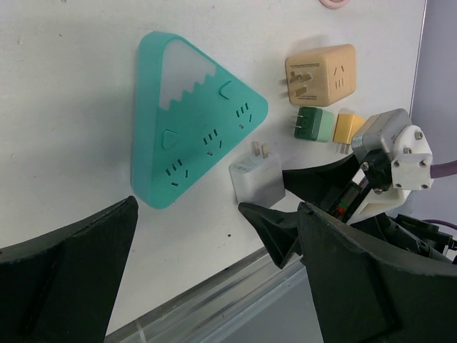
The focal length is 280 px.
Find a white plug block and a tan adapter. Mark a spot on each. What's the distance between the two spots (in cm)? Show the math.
White plug block: pixel (255, 174), depth: about 29.4 cm
Tan adapter: pixel (321, 73), depth: about 29.1 cm
Gap across the image: about 12.6 cm
Depth gap = 29.4 - 29.1 = 0.3 cm
Straight-line distance = sqrt(gap across the image^2 + depth gap^2) = sqrt(12.6^2 + 0.3^2) = 12.6 cm
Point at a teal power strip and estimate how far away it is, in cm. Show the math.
Location: (188, 126)
Edge pixels: (131, 175), (216, 62)
Size in the image = sqrt((216 - 131)^2 + (175 - 62)^2) = 141 px
Actual size: about 11.5 cm
Distance = focal length * actual size / size in the image = 280 * 11.5 / 141 = 22.8 cm
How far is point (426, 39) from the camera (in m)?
0.581
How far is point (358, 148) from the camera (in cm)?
20.2
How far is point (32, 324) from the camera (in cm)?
7.2
